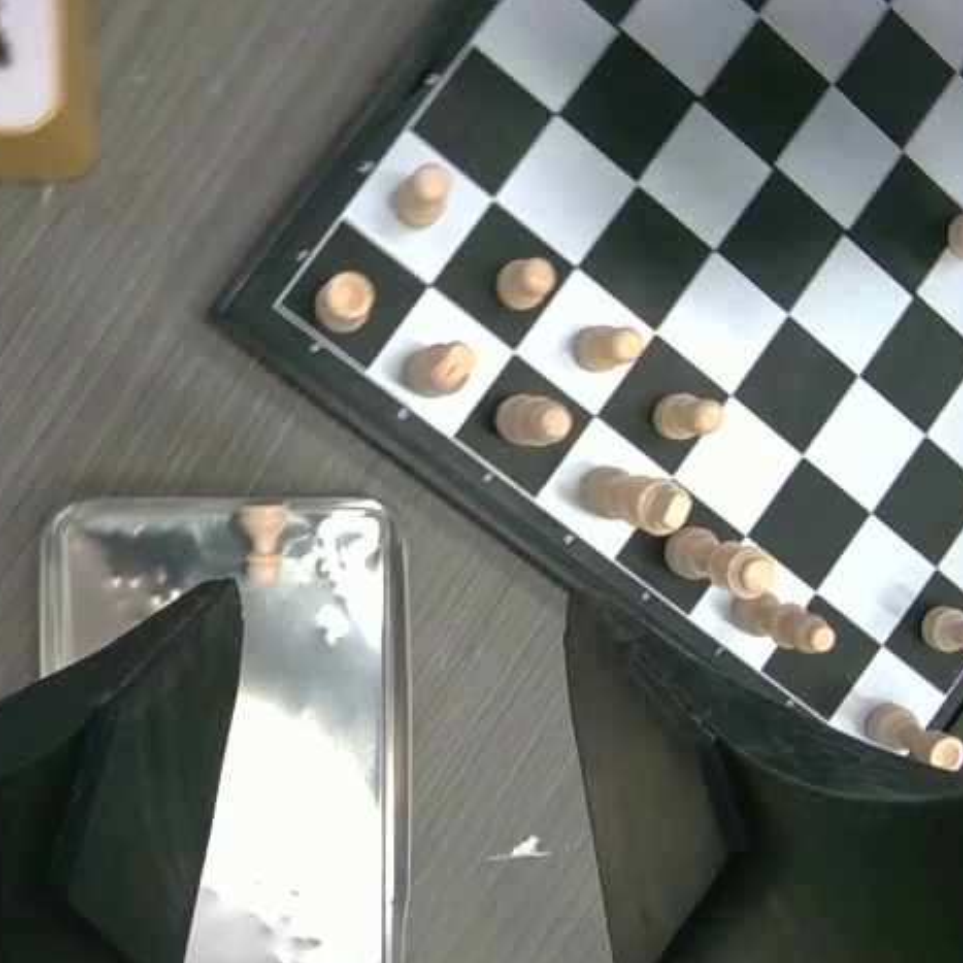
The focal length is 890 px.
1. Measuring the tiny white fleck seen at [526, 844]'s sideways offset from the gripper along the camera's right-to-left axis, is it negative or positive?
negative
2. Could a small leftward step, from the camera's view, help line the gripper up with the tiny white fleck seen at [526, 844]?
no
